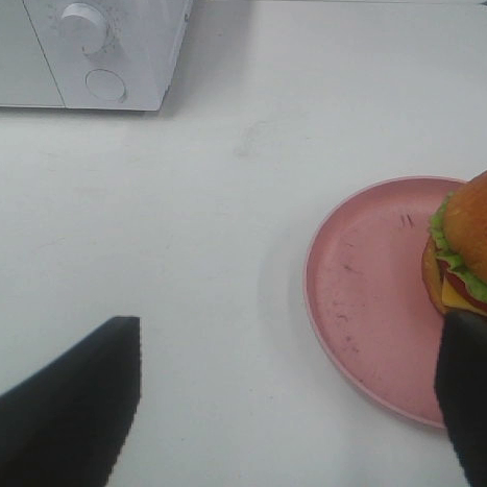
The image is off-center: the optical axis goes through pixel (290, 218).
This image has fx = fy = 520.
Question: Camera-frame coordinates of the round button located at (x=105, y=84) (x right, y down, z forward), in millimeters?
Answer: (-172, -123, 489)

